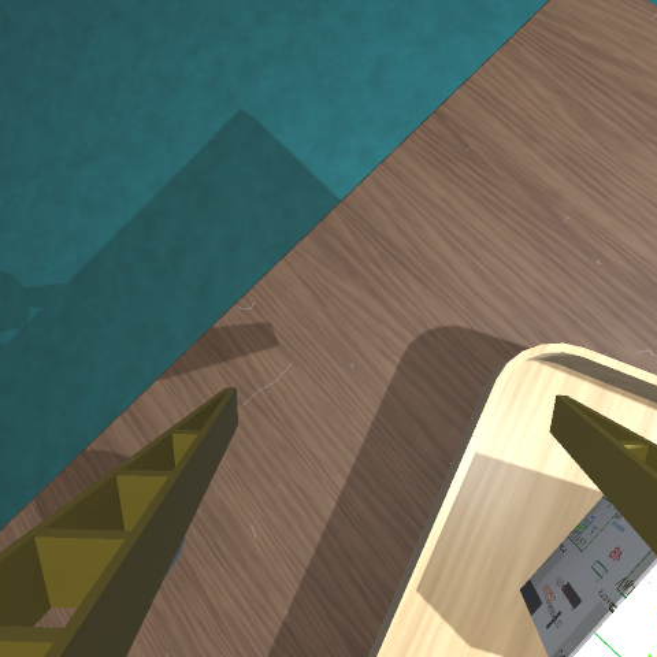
wrist camera vertical offset from the gripper axis to the box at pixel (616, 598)
Reply in plain English.
=> Around 8.0 cm down, I think.
Along the gripper's forward direction, how far do the fingertips have left to the box? Reply in plain English.
=> About 0.6 cm.
Camera view: the spot at pixel (572, 162) left or right of the gripper? Reply in plain English.
=> Should be right.
